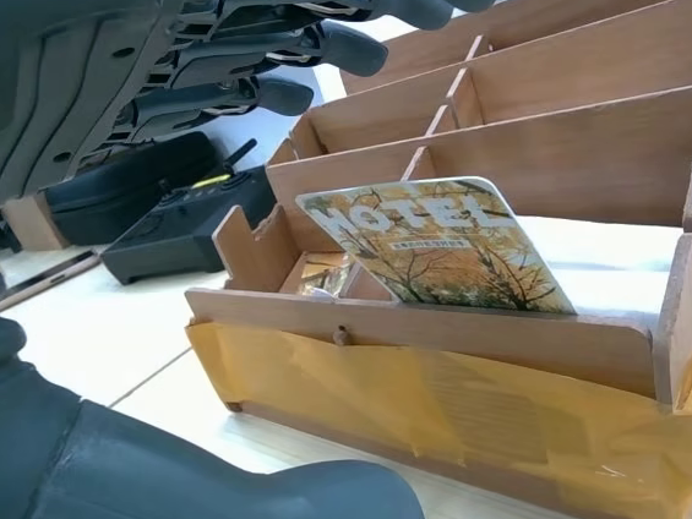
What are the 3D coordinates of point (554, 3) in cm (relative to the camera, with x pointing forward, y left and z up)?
(21.9, -8.9, 10.9)

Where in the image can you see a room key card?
(437,247)

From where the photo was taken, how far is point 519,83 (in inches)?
8.64

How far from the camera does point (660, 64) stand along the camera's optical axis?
186mm

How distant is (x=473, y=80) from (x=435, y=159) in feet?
0.17

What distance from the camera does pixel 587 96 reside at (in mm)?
206

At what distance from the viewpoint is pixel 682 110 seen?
0.15m

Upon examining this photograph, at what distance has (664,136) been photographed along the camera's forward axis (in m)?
0.15

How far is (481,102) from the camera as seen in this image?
23.2cm

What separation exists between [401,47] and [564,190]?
13.5 cm

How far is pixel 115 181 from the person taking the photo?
2.443ft

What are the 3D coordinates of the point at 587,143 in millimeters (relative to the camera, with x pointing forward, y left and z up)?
(170, -80, 38)

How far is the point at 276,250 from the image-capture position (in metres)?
0.28

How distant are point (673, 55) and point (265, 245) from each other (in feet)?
0.64
